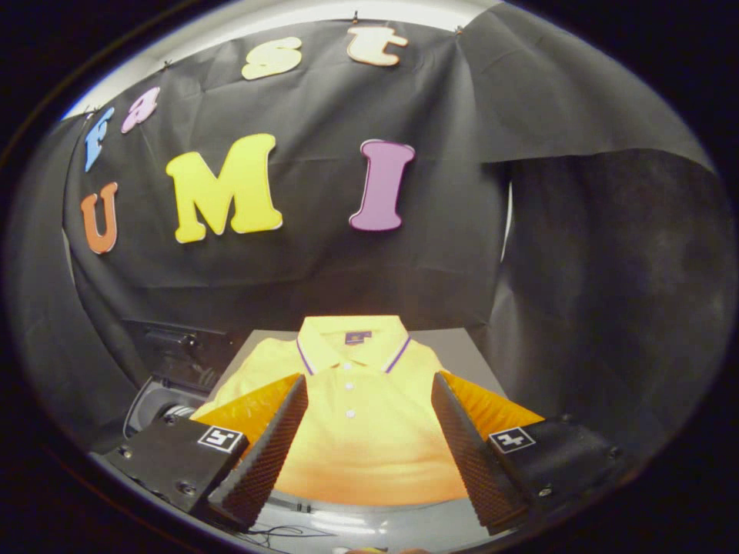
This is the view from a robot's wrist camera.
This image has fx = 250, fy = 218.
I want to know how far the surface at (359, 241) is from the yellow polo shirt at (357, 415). 55.9 cm.
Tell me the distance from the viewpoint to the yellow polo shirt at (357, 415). 20.6 cm.
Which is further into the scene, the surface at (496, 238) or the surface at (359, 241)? The surface at (359, 241).
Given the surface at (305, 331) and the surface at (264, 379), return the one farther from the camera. The surface at (305, 331).
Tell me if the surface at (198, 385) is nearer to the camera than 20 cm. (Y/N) N.
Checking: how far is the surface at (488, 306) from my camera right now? 66.0 cm.
